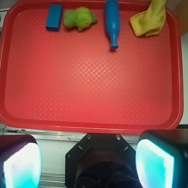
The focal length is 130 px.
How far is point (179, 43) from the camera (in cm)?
26.4
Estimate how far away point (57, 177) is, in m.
0.267
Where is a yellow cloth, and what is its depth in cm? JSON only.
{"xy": [149, 21], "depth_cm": 25.5}
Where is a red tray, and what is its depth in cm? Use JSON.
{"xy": [82, 126], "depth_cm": 26.3}
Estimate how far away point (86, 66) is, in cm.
28.3
